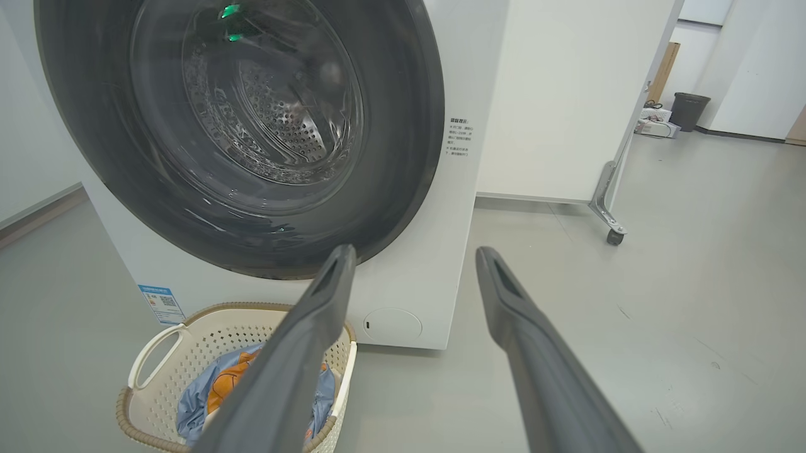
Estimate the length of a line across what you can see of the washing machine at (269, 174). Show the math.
Actual span ~ 49.7 cm
Opposite edges: (80, 174), (476, 174)
Apparent span = 476 - 80 = 396 px
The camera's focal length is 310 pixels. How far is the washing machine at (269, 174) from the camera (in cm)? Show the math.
Depth = focal length * actual span / apparent span = 310 * 49.7 / 396 = 38.9 cm
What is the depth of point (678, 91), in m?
2.295
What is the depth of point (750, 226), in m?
1.034
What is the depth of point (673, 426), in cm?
46.4
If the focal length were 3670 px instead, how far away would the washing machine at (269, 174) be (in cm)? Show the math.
Depth = focal length * actual span / apparent span = 3670 * 49.7 / 396 = 460.6 cm
